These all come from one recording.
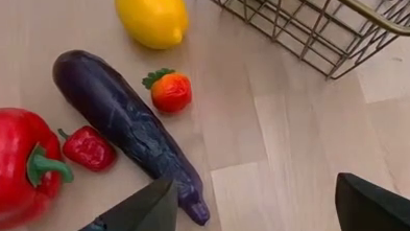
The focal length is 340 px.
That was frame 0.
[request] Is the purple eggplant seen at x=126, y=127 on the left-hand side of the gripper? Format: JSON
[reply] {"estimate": true}
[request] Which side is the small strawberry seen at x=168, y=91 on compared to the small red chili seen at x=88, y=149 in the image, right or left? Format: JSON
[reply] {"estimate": "right"}
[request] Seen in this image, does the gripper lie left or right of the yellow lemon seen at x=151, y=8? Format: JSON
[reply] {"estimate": "right"}
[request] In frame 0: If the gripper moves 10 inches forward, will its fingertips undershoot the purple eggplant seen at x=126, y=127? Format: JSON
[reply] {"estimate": false}
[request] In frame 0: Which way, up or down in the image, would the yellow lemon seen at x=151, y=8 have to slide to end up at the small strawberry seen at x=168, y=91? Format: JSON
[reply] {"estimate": "down"}
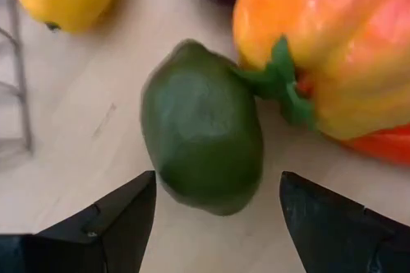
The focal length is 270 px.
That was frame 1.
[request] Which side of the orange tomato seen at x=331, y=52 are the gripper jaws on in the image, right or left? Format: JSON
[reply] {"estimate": "left"}
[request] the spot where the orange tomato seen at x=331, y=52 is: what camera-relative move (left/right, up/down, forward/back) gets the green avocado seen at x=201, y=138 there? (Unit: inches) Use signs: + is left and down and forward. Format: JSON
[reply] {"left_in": -1.5, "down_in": -1.0, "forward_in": -0.6}
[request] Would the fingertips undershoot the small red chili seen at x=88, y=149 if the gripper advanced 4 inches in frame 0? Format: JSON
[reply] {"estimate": true}
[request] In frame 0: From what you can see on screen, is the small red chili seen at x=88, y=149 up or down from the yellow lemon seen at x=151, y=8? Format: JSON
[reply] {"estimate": "down"}
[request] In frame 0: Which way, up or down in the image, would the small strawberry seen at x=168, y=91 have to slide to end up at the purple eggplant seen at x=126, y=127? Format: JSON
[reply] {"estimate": "down"}
